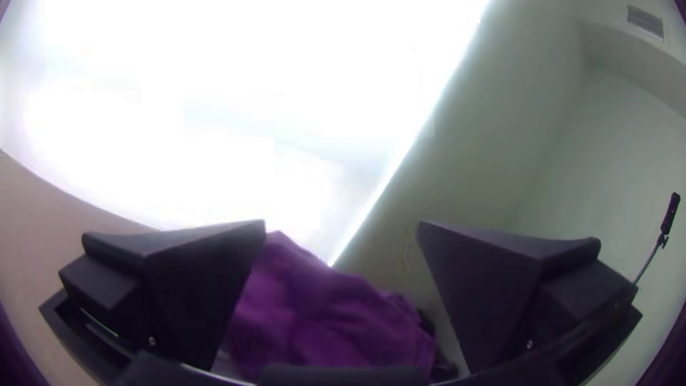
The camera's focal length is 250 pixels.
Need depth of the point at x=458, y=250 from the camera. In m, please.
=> About 0.07 m from the camera.
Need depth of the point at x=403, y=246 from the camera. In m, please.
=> About 0.87 m from the camera.
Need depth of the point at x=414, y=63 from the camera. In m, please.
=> About 0.57 m from the camera.
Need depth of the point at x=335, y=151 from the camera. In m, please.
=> About 0.62 m from the camera.
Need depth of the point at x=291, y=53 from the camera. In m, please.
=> About 0.49 m from the camera.
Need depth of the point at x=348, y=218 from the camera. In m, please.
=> About 0.73 m from the camera.
